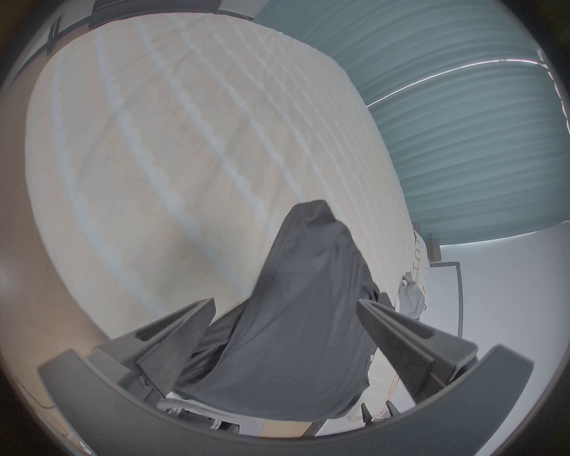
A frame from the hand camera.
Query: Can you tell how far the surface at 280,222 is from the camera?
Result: 8.2 inches
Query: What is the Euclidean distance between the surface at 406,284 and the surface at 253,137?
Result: 34.2 inches
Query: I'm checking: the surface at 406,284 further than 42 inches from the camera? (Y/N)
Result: N
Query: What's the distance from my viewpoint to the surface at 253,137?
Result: 7.6 inches
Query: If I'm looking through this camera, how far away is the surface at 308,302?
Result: 8.4 inches
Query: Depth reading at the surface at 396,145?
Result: 44.4 inches
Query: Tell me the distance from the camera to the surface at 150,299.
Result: 4.1 inches
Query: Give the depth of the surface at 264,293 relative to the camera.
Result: 6.6 inches
